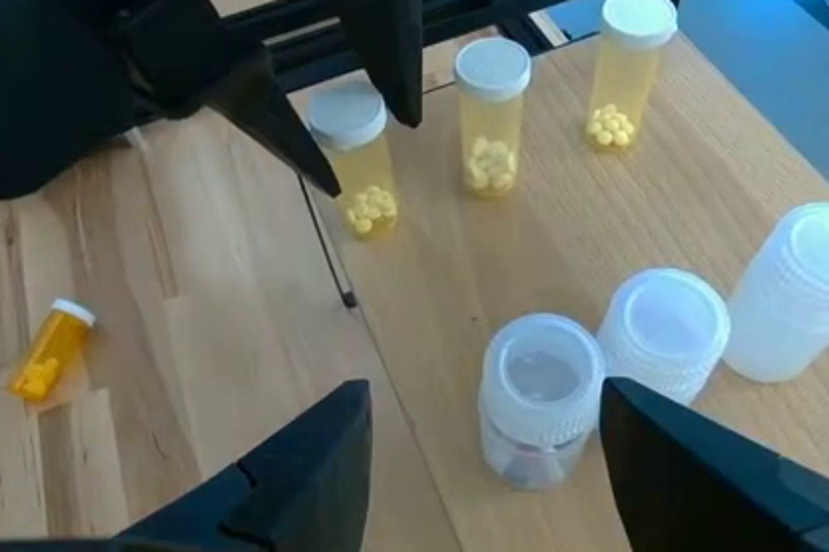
Operator: To swap the places of the white cap at pixel x=491, y=64 and the yellow medicine bottle at pixel x=642, y=20, which way in the image must the white cap at pixel x=491, y=64 move, left or right?
Robot: right
Operator: If x runs from the photo's left edge rightward, is the yellow medicine bottle at pixel x=642, y=20's x minus the white cap at pixel x=491, y=64's x positive?
Robot: yes
